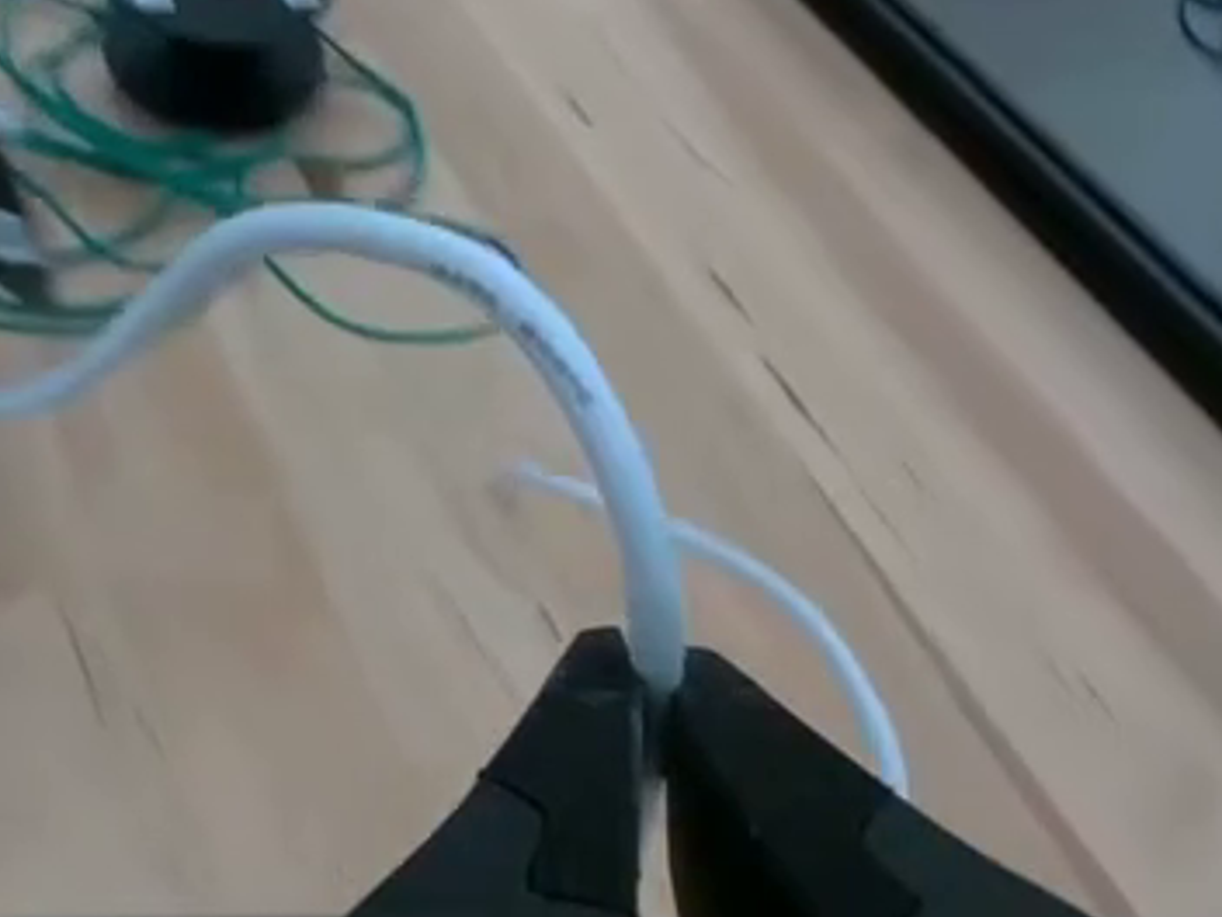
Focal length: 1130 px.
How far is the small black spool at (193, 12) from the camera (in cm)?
31.0
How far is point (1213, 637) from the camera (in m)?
0.293
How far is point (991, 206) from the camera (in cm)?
39.0
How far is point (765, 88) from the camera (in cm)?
40.9
